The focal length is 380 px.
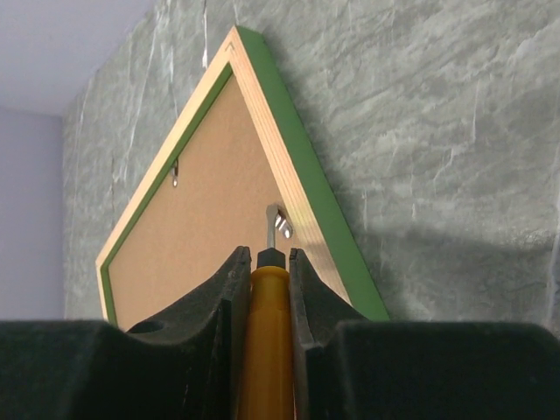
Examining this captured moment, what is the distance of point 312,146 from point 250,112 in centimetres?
4.0

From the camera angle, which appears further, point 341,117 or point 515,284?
point 341,117

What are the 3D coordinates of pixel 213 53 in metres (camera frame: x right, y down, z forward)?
(-0.049, -0.115, 0.278)

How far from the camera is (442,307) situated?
0.479 feet

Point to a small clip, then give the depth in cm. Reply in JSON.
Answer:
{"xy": [283, 220], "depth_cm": 20.1}

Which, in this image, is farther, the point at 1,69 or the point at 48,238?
the point at 48,238

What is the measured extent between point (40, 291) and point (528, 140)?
743mm

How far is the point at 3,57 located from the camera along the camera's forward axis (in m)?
0.468

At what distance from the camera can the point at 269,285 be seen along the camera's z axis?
0.121 metres

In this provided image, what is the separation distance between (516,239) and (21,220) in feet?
2.412

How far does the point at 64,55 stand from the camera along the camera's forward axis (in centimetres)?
46.8

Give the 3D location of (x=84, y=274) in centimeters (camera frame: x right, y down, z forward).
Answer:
(-28.2, 9.3, 54.9)

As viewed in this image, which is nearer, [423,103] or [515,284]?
[515,284]

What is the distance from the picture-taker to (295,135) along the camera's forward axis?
0.647 feet

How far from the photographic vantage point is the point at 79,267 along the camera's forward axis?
1.881ft

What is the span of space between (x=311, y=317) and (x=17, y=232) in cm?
72.0

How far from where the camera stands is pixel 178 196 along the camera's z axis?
0.974 feet

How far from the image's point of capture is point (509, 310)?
0.128 meters
